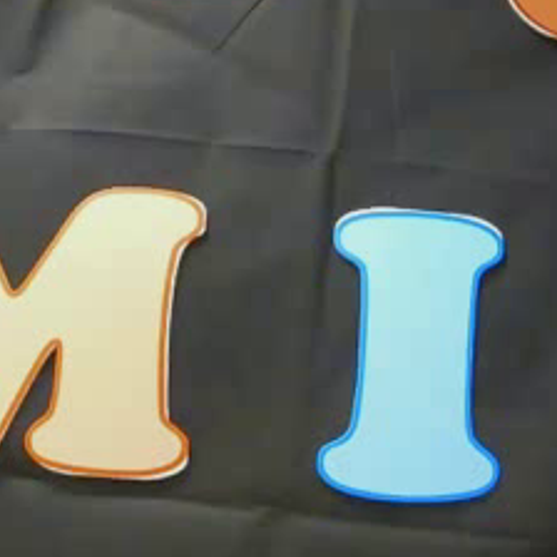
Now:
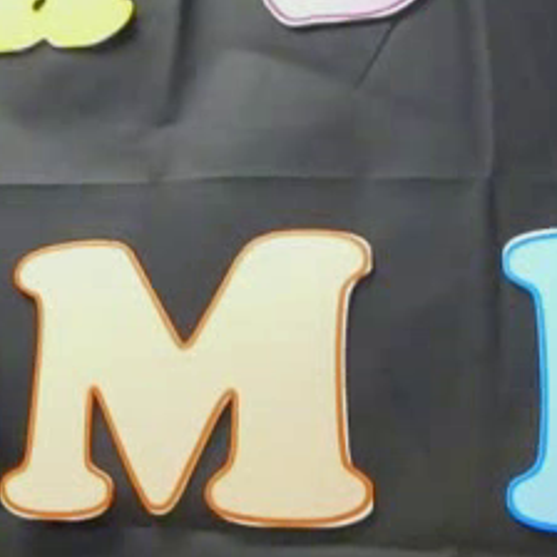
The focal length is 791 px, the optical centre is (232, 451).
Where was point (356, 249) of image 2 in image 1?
[193, 211]
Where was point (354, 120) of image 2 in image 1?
[208, 85]
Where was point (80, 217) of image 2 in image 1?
out of view
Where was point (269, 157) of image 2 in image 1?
[119, 114]
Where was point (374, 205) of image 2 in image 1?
[216, 169]
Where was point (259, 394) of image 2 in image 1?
[84, 345]
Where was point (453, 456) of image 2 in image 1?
[269, 418]
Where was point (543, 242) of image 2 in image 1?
[376, 219]
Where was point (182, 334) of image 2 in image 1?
[13, 282]
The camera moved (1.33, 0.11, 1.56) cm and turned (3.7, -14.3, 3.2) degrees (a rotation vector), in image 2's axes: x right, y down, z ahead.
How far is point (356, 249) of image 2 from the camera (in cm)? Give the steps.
In image 1: (193, 211)
Lens distortion: too large to triangulate
Depth ≈ 74.0 cm
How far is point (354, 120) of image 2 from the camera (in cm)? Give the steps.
In image 1: (208, 85)
Lens distortion: too large to triangulate
Depth ≈ 74.8 cm
